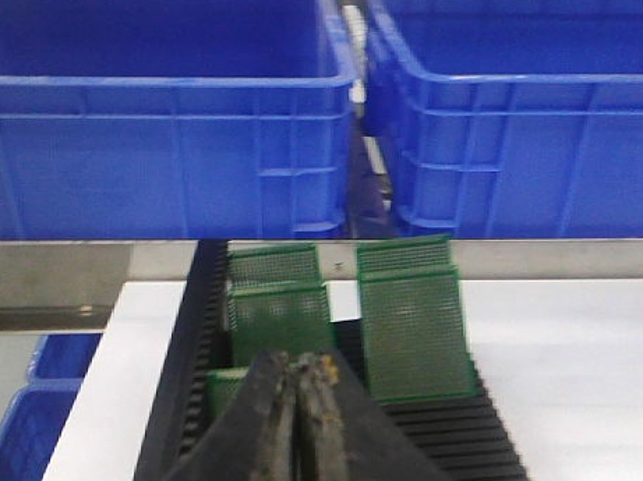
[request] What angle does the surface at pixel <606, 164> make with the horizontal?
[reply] 80 degrees
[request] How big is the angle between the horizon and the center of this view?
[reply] 24 degrees
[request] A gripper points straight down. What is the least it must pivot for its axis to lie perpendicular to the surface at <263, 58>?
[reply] 84 degrees
